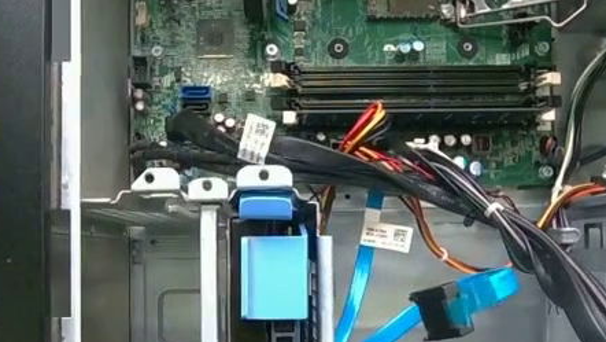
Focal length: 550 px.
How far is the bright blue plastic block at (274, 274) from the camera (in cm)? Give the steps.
True size ≈ 2.6 cm
Endpoints: (274, 236), (274, 319)
Apparent size = 319 − 236 = 83 px
Depth = focal length × true size / apparent size = 550 × 2.6 / 83 = 17.2 cm
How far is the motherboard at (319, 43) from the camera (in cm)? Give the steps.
True size ≈ 24.1 cm
Endpoints: (133, 43), (551, 43)
Apparent size = 551 − 133 = 418 px
Depth = focal length × true size / apparent size = 550 × 24.1 / 418 = 31.7 cm
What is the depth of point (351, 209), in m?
0.322
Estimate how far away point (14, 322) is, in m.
0.154
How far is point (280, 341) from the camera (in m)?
0.177
